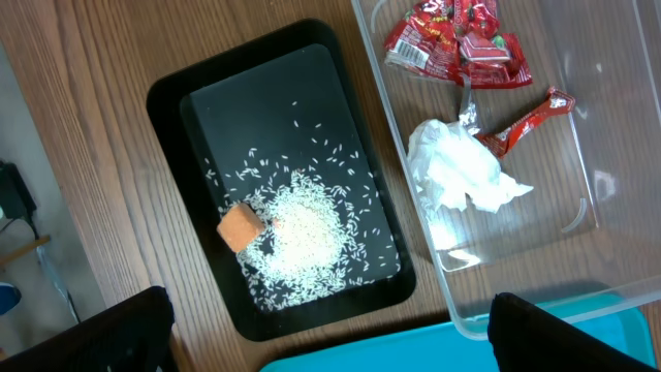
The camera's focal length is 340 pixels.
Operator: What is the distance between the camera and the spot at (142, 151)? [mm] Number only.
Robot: 355
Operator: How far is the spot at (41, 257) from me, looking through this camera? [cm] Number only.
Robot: 128.3
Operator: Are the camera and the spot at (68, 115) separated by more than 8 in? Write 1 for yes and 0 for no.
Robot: 1
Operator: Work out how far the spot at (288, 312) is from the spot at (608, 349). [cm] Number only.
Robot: 33.3
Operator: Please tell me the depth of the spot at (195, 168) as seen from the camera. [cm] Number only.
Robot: 34.6
